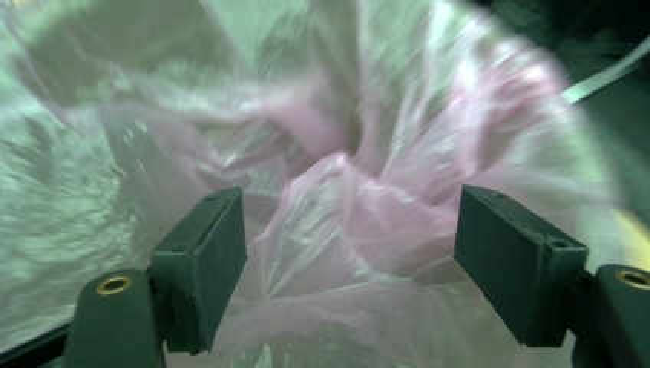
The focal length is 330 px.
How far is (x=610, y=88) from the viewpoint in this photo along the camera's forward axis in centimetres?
146.0

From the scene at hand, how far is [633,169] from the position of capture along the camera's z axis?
1.28 meters

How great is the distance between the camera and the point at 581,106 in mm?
1380

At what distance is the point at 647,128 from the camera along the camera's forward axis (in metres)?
1.39

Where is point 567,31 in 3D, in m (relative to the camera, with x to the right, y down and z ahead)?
(1.076, -0.676, 1.453)

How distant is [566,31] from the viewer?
1.46 metres

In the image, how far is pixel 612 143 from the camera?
4.318 feet

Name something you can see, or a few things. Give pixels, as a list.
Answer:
- pink bag liner (361, 207)

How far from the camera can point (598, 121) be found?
135.8cm

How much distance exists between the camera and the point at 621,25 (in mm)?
1502
